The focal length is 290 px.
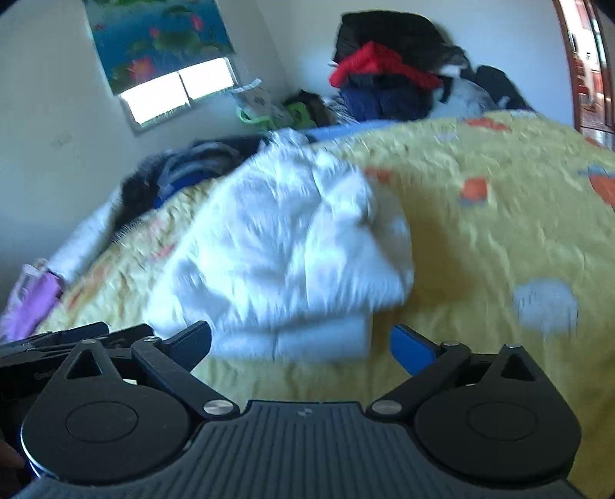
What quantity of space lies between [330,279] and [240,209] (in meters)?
0.16

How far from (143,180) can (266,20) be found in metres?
2.51

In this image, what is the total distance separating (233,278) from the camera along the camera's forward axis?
260mm

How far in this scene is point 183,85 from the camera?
6.563 feet

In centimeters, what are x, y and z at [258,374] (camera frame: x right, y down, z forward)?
(-4.4, 11.3, 25.9)

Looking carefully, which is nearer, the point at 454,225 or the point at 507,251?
the point at 507,251

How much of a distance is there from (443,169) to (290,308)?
0.43 meters

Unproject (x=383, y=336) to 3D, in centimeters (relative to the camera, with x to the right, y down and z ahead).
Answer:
(7.3, 7.2, 24.9)

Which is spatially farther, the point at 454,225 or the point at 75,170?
the point at 75,170

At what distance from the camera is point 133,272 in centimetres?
53.9

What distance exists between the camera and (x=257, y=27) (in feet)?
7.36

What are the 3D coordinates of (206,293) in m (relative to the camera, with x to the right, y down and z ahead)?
(-0.094, 0.033, 0.265)

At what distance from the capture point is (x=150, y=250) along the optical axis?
59.6 cm

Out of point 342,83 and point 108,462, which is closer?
point 108,462

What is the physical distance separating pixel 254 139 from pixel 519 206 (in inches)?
43.09

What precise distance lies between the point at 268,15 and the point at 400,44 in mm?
1792

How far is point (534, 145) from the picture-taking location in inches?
17.79

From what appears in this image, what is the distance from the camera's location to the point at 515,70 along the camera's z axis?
123.9cm

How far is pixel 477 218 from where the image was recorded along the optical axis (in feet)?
1.11

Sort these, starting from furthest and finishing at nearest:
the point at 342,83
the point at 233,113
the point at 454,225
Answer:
the point at 233,113 > the point at 342,83 > the point at 454,225

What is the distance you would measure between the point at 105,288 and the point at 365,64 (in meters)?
1.70

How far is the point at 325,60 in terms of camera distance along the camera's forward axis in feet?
7.22

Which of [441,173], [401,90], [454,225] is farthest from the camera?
[401,90]
